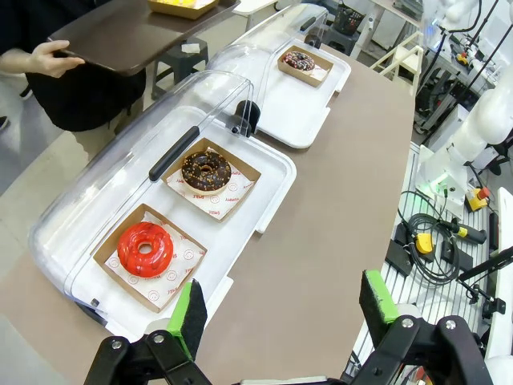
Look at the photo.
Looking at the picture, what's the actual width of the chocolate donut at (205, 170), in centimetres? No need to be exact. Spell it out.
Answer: nine centimetres
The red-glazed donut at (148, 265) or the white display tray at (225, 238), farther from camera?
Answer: the white display tray
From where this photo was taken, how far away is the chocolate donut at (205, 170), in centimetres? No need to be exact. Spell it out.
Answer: fifty-three centimetres
